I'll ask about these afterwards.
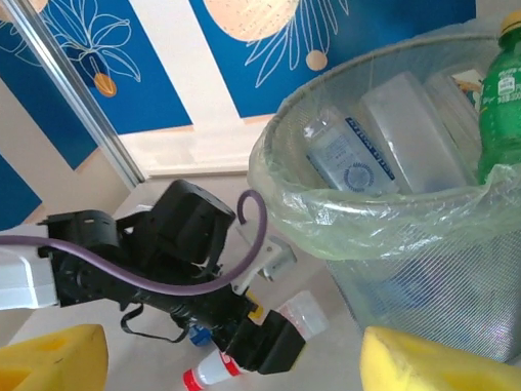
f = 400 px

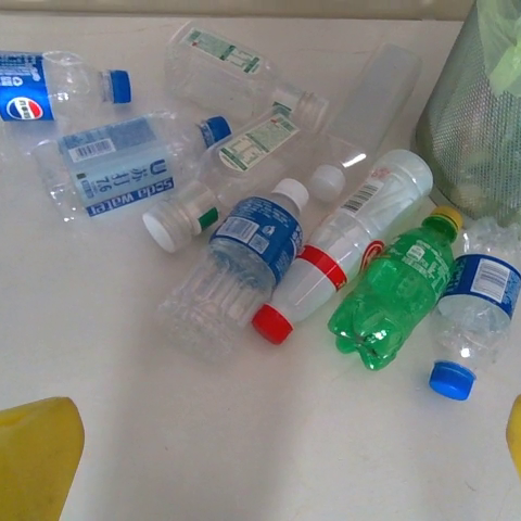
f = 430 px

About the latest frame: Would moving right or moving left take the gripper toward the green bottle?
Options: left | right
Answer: right
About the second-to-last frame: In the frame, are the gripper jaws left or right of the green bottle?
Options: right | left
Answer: left
